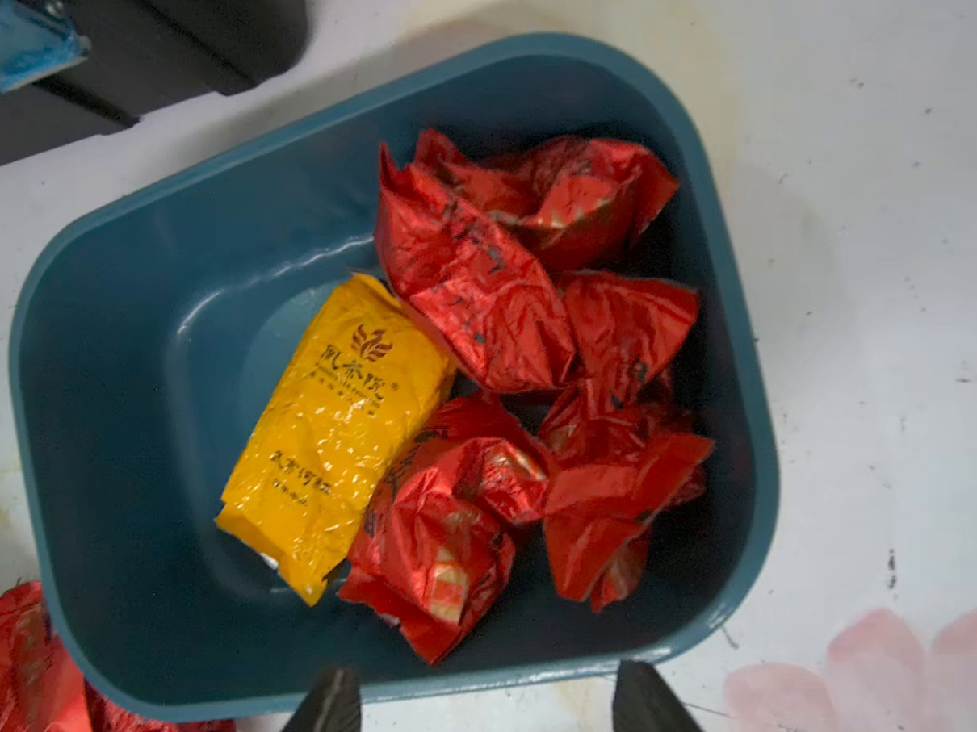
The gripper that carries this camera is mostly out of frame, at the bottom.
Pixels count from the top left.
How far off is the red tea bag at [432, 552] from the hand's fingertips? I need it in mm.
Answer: ~80 mm
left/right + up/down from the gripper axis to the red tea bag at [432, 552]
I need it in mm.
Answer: Left: 16 mm / down: 34 mm
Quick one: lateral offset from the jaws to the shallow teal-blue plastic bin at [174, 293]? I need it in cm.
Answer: Left: 13.7 cm
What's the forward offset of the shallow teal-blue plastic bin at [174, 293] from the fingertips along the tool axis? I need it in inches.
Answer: ~6.6 in
